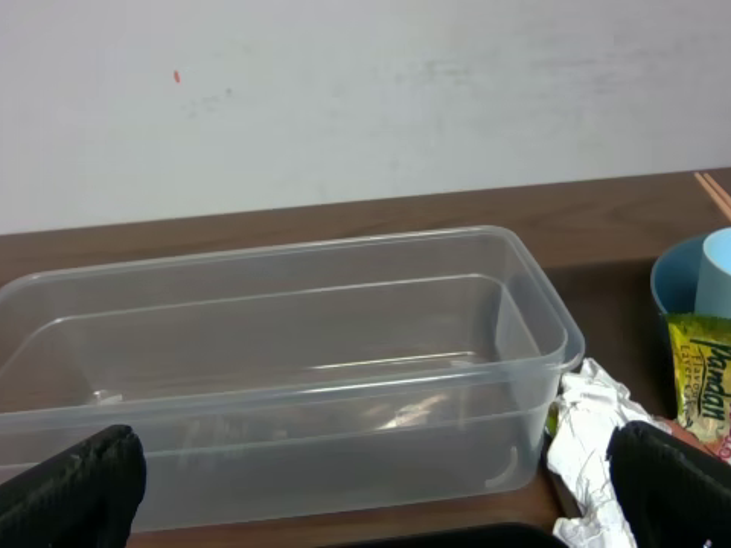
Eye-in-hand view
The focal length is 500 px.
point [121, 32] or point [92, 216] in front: point [121, 32]
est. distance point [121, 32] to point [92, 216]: 0.223 meters
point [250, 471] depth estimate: 0.234 meters
